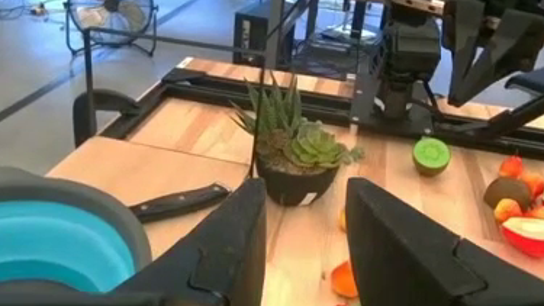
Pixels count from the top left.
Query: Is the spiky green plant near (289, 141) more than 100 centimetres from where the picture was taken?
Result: no
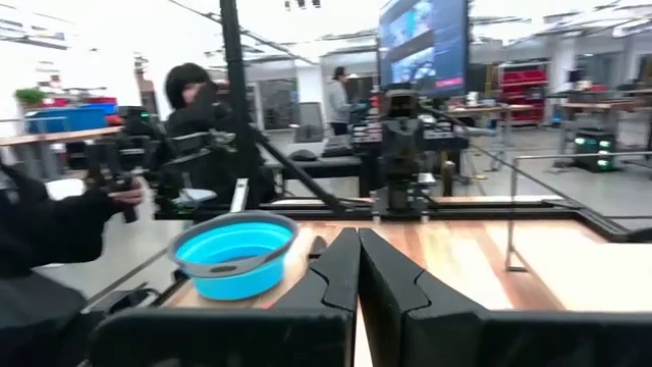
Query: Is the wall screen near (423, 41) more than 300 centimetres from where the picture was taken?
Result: no
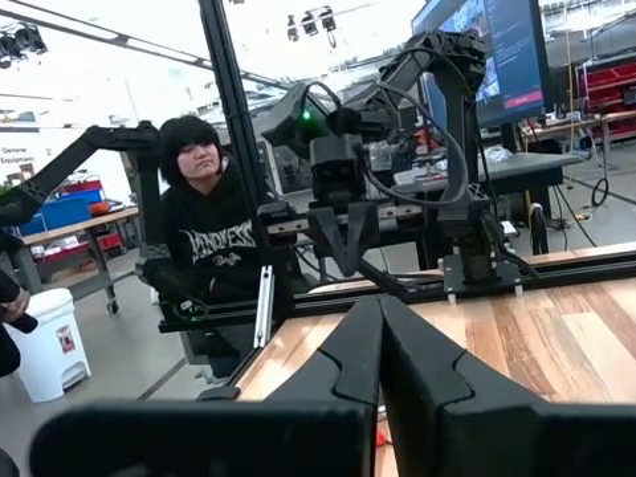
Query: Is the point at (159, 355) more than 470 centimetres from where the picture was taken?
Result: no
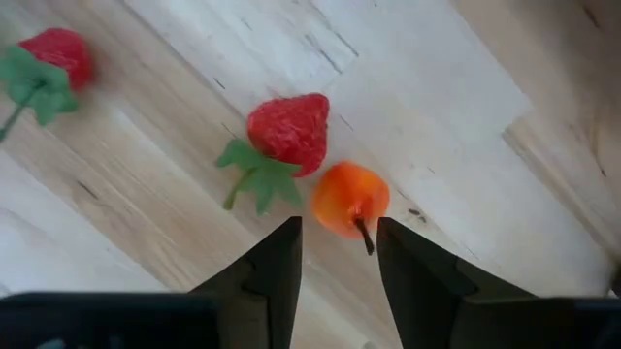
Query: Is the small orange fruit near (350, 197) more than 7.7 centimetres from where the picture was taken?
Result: yes
